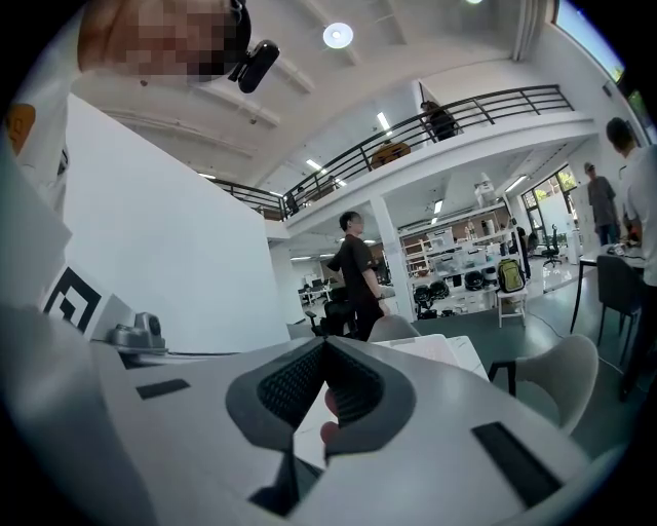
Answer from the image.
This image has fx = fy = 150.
Question: Tell me the distance from the camera to the surface at 282,209. I need it in metres. No need to be exact. Tell me briefly.
Answer: 4.2 m or so.

Question: Is the camera closer to the surface at 241,327 than to the surface at 385,182? Answer yes or no.
Answer: yes

Question: Say the depth of the surface at 408,189. I need it in metres. No need to be exact. Tell me briefly.
Answer: About 2.6 m.

